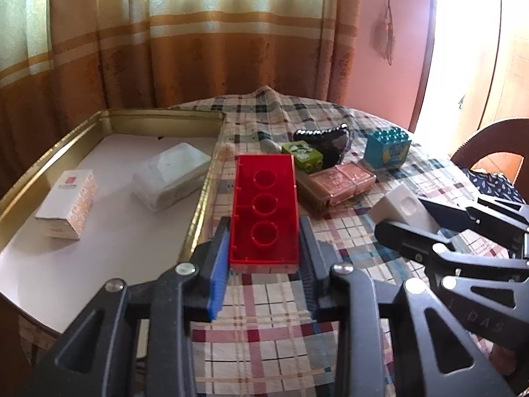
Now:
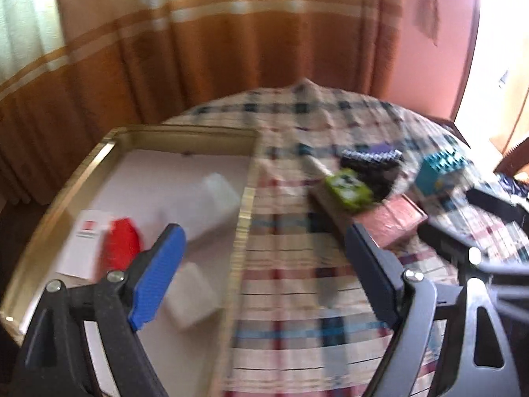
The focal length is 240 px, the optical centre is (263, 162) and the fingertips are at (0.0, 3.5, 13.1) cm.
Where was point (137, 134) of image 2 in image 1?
[117, 119]
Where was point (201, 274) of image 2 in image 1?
[170, 223]
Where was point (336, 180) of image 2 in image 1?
[291, 147]
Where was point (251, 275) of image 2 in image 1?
[216, 223]
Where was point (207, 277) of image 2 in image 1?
[175, 226]
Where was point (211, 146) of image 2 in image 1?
[182, 130]
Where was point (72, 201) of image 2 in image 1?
[51, 168]
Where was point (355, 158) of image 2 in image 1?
[307, 133]
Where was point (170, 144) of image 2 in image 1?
[146, 129]
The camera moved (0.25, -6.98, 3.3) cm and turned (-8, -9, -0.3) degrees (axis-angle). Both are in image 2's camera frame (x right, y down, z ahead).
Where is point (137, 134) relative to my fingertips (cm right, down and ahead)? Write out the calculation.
Match in image 1: (117, 119)
Lens distortion: too large to triangulate
Depth: about 28.1 cm
Right of the camera: about -16.5 cm
Down from the camera: about -3.7 cm
From the fingertips = (right, down, depth) - fingertips = (-16.5, -3.7, 28.1) - (0.0, 3.5, 13.1) = (-16.5, -7.2, 15.0) cm
Between the fingers? no
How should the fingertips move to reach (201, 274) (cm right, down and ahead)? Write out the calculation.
Match in image 1: (170, 223)
Lens distortion: too large to triangulate
Depth: about 17.6 cm
Right of the camera: about -5.1 cm
Down from the camera: about 9.1 cm
From the fingertips = (right, down, depth) - fingertips = (-5.1, 9.1, 17.6) - (0.0, 3.5, 13.1) = (-5.1, 5.6, 4.5) cm
Between the fingers? no
